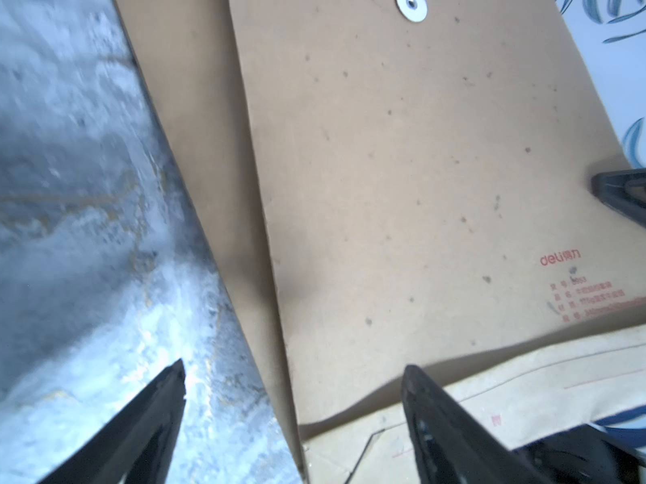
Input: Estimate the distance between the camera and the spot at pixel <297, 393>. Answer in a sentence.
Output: The camera sees the spot at pixel <297, 393> at a depth of 12.7 centimetres.
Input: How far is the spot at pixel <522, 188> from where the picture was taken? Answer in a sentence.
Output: In this image, the depth of the spot at pixel <522, 188> is roughly 19.1 centimetres.
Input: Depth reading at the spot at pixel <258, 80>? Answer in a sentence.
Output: The spot at pixel <258, 80> is at a depth of 13.4 centimetres.
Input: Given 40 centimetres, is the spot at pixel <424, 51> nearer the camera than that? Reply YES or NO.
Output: YES
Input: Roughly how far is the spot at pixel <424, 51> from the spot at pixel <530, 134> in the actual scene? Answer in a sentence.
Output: In the real scene, the spot at pixel <424, 51> and the spot at pixel <530, 134> are separated by 9.3 centimetres, point to point.
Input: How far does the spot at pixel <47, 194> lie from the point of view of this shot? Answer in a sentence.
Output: The spot at pixel <47, 194> has a depth from the camera of 9.0 centimetres.
